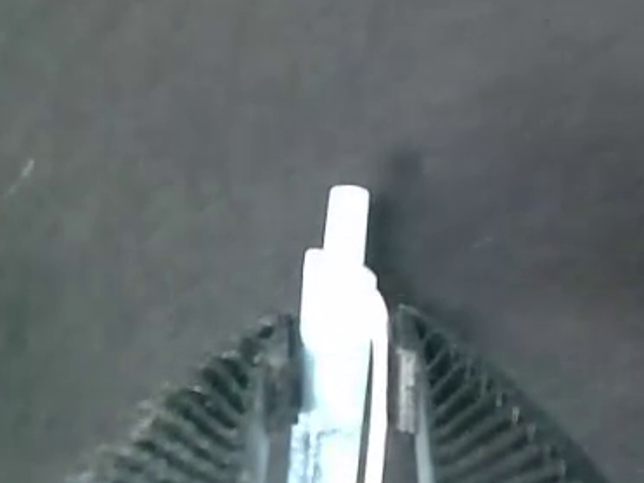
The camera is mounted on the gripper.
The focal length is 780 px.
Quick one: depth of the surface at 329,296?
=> I'd say 12 cm.
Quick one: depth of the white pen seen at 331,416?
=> I'd say 13 cm.
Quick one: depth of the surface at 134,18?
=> I'd say 12 cm.
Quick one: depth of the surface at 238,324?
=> I'd say 14 cm.
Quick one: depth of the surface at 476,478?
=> I'd say 9 cm.
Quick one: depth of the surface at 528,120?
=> I'd say 11 cm.
